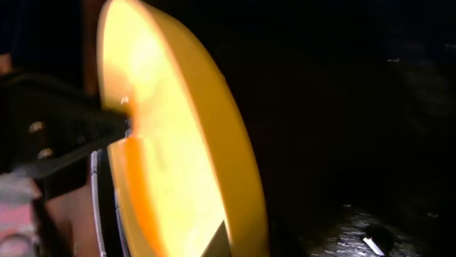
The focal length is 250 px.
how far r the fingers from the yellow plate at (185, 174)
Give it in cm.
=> Approximately 6.8 cm
